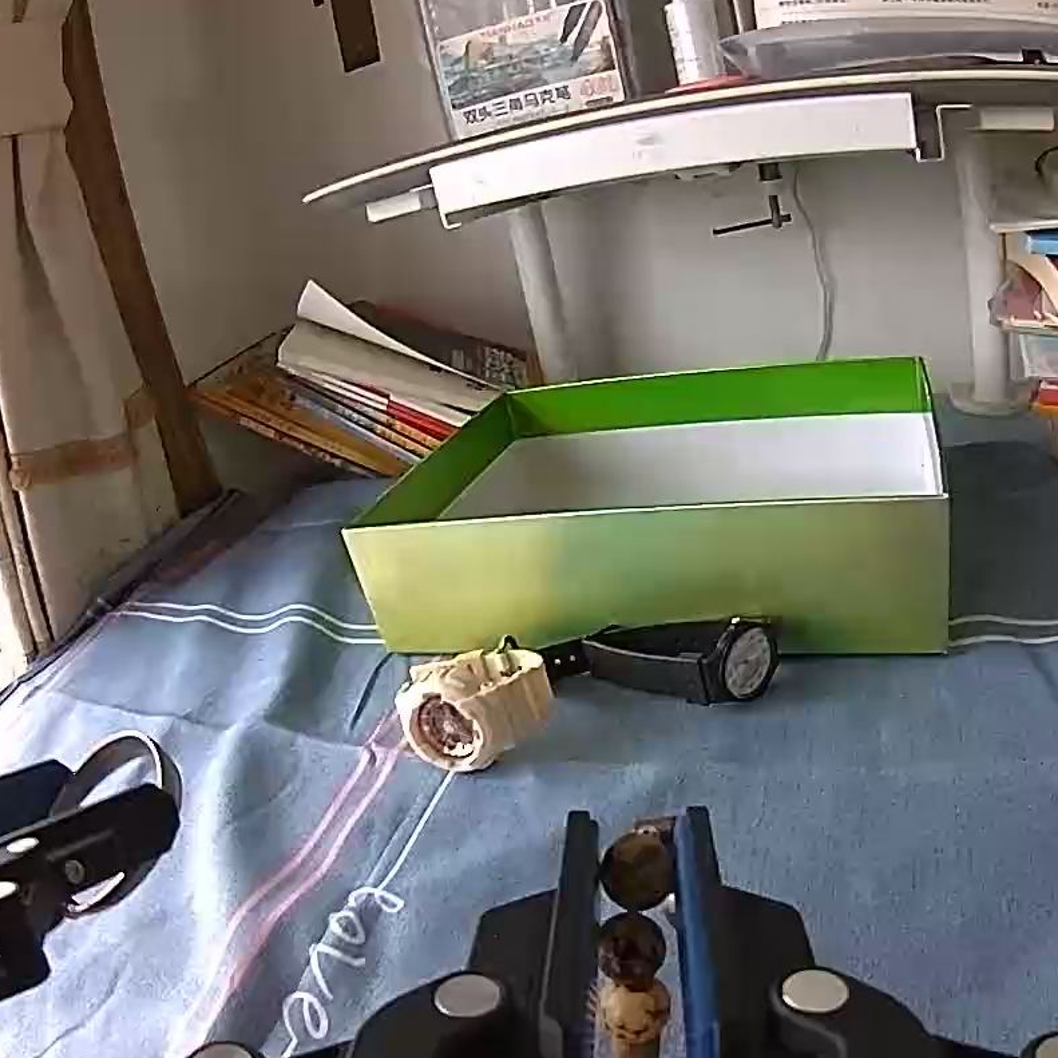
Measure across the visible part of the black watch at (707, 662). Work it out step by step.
Actual span ~ 8.6 cm
Endpoints: (583, 673), (780, 656)
Span in the image = sqrt((780 - 583)**2 + (673 - 656)**2) = 198 px
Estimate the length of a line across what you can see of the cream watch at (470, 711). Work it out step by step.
Actual span ~ 6.2 cm
Endpoints: (401, 727), (553, 694)
Span in the image = sqrt((553 - 401)**2 + (727 - 694)**2) = 156 px
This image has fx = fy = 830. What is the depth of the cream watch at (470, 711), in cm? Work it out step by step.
Distance = focal length * actual span / span in the image = 830 * 6.2 / 156 = 33.0 cm
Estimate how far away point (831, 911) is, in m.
0.235
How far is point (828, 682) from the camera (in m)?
0.330
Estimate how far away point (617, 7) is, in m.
0.414
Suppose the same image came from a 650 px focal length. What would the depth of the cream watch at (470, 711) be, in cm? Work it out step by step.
Distance = focal length * actual span / span in the image = 650 * 6.2 / 156 = 25.8 cm
